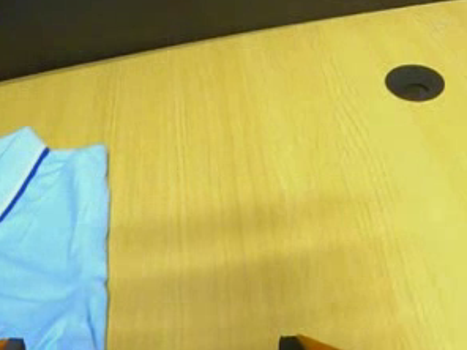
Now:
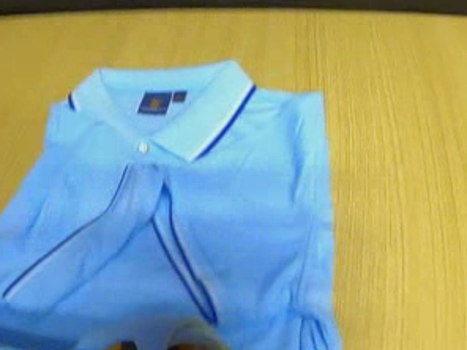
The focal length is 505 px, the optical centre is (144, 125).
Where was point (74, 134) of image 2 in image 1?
out of view
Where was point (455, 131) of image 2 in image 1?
[247, 153]
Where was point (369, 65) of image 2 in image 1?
[161, 101]
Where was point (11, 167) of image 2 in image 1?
out of view
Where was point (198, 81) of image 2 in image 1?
out of view
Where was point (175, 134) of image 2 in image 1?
out of view
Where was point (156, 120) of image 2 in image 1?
out of view
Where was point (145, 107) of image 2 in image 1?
out of view
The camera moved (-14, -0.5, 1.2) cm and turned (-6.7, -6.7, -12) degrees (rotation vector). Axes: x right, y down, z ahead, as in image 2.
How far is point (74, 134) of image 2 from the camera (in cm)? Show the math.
Match in image 1: out of view, so can't triangulate
Depth by eye ≈ 46.0 cm
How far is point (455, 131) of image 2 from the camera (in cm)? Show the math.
Match in image 1: (247, 153)
Lens distortion: too large to triangulate
Depth by eye ≈ 37.8 cm
